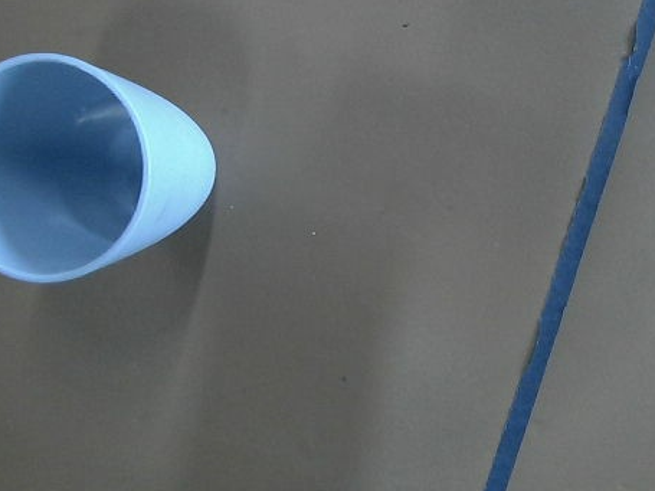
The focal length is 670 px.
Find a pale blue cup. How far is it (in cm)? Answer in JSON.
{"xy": [69, 169], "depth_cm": 30.8}
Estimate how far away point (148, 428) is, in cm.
33.5
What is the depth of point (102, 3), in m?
0.332
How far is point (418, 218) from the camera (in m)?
0.322
